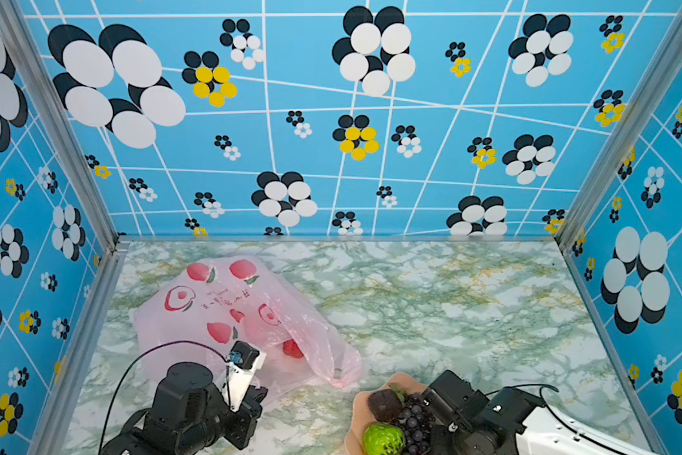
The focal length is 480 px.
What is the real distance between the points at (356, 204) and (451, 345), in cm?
41.8
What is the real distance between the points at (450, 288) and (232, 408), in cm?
66.1
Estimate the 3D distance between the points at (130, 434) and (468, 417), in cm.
44.2
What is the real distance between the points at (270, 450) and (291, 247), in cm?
52.0
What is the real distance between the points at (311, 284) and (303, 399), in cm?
29.9
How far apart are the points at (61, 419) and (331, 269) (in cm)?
66.7
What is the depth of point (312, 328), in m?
0.916
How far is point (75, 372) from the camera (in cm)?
101.7
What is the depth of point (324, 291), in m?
1.126
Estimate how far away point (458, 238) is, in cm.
126.8
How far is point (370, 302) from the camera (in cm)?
110.3
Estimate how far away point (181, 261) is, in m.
1.186
